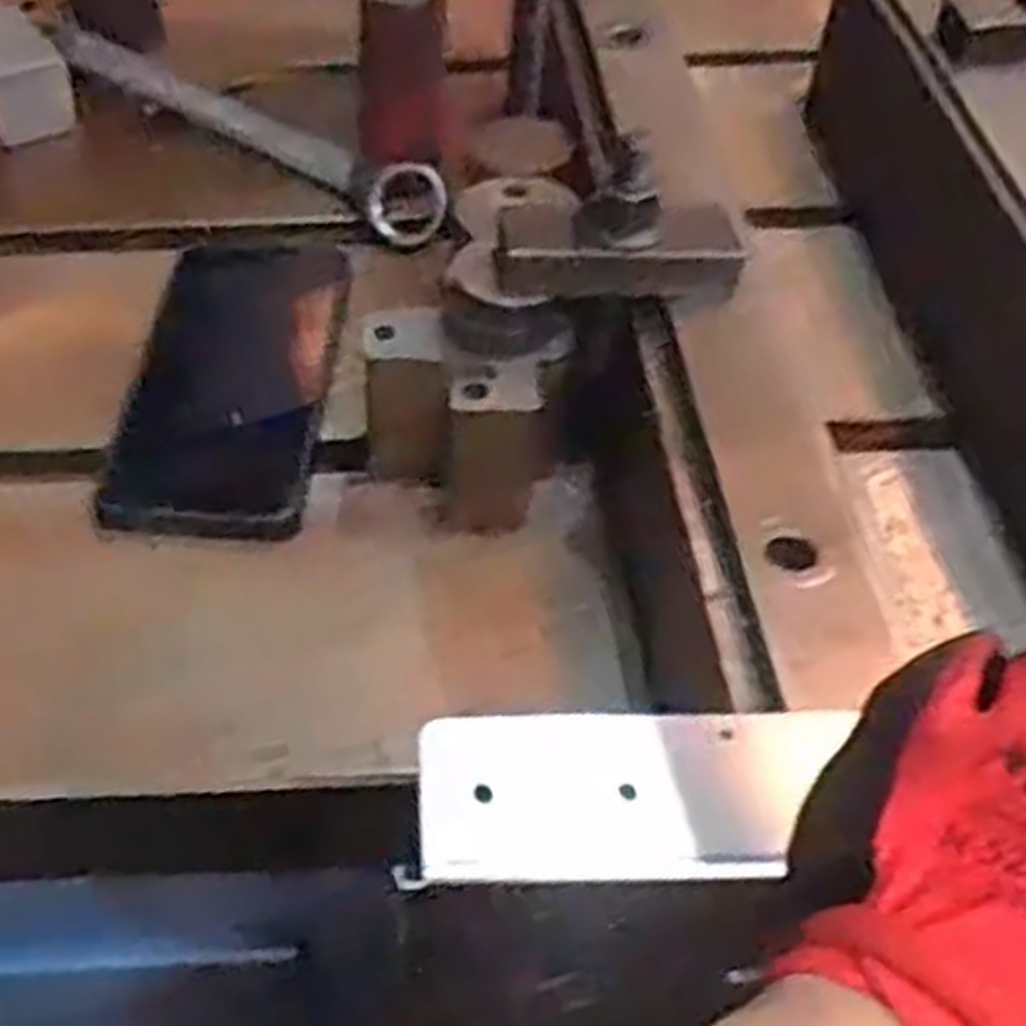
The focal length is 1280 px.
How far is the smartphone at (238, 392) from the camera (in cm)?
52.9
